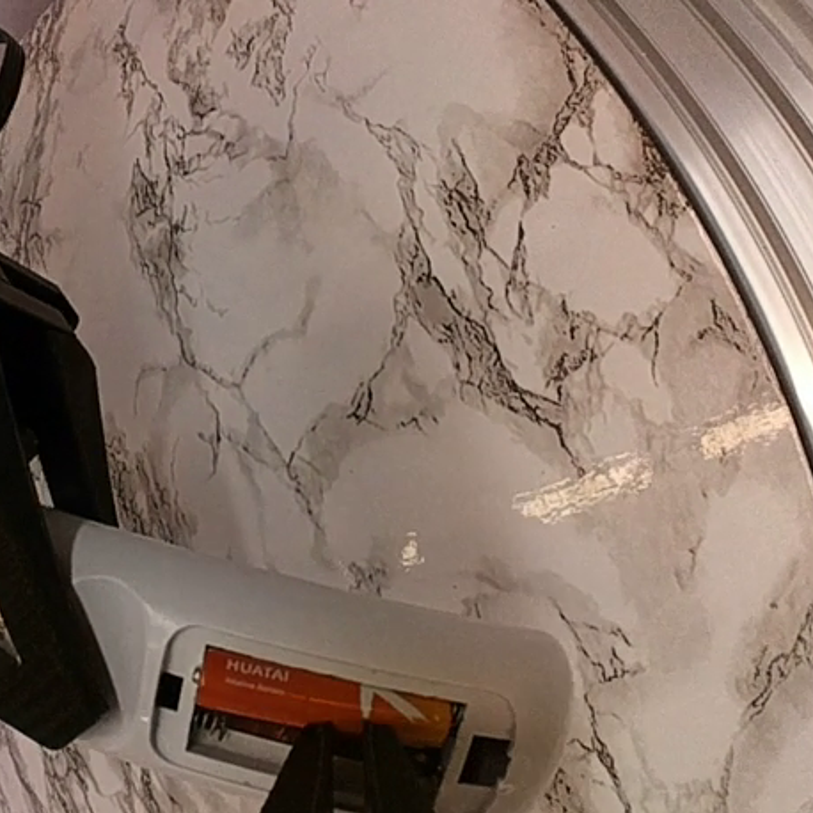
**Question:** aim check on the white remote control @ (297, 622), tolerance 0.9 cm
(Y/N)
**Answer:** N.

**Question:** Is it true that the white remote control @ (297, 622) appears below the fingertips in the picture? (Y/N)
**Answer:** N.

